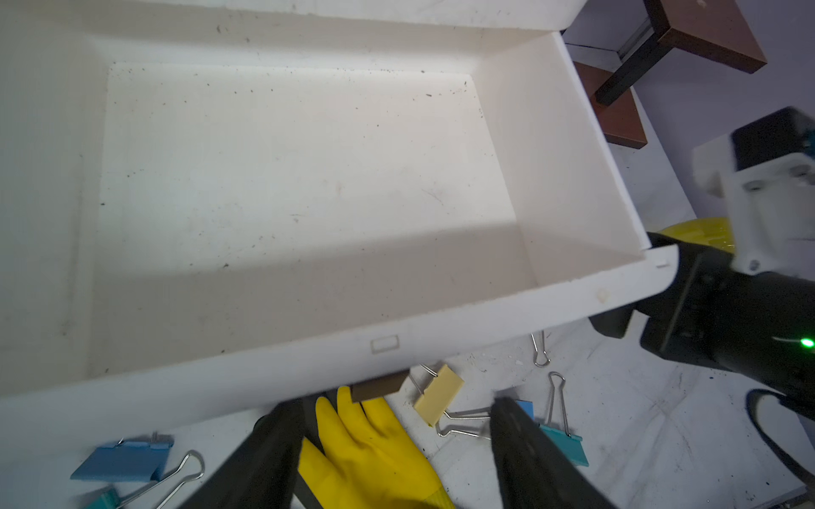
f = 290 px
Pushing the teal binder clip near [567, 440] in a straight line until it touches the glove near [372, 472]: which way does the teal binder clip near [567, 440] travel in the camera's view, left or right?
left

If the arm must grab whichever item is horizontally nearer the right edge of the image, which does it take, the teal binder clip near [567, 440] or the glove near [372, 472]?
the teal binder clip

